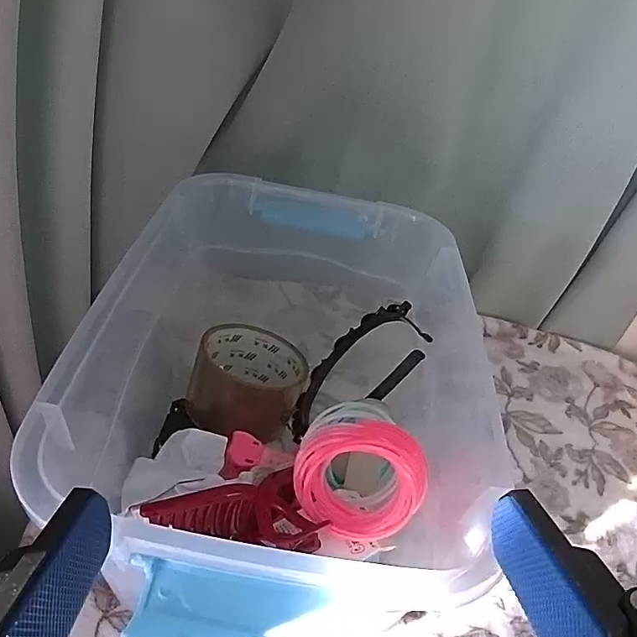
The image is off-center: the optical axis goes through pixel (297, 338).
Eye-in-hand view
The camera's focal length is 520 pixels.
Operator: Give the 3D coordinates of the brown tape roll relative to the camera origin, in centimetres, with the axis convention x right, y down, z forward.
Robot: (-3.5, 2.0, 37.0)
